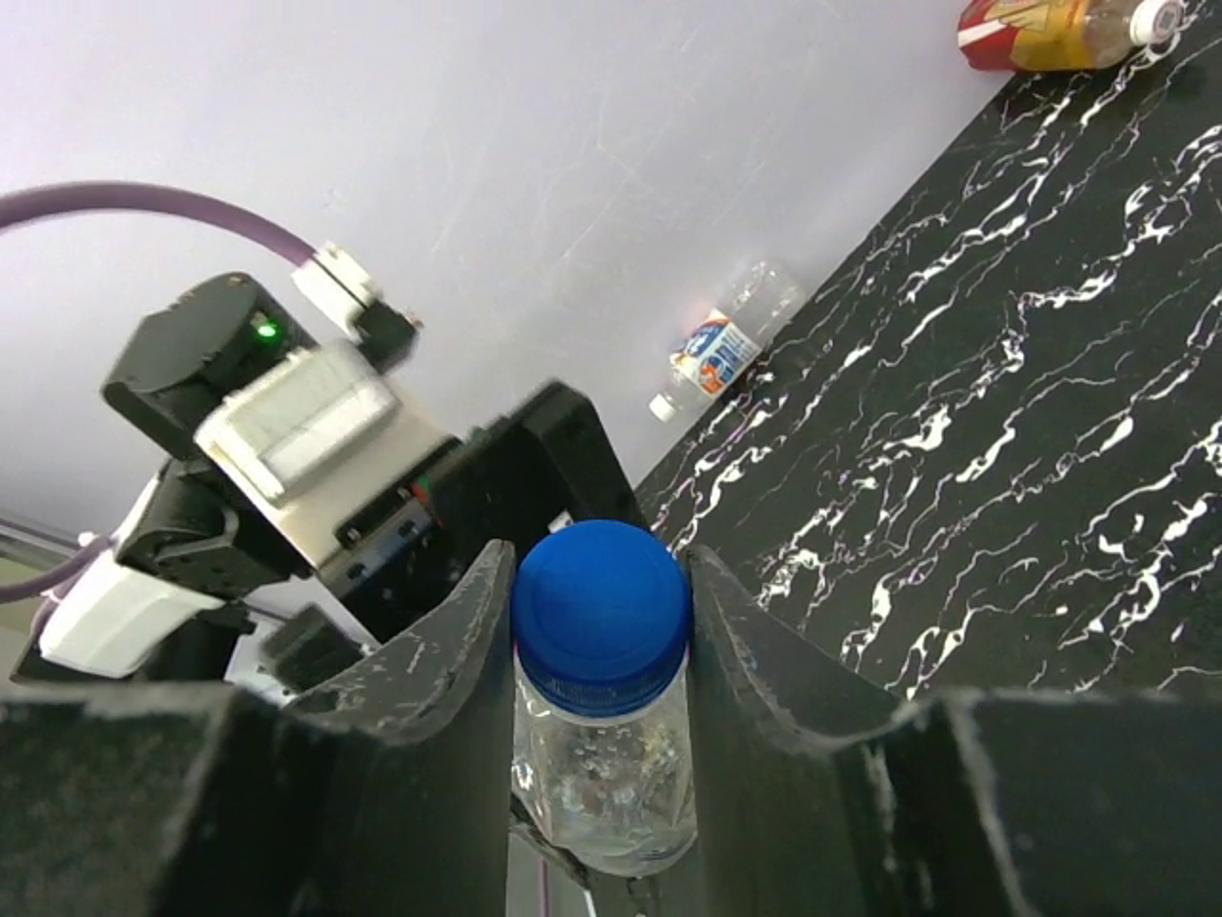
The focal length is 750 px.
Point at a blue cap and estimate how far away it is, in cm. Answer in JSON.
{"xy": [600, 606], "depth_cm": 12.2}
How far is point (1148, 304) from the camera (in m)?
0.499
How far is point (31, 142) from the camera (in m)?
0.568
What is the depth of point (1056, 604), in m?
0.456
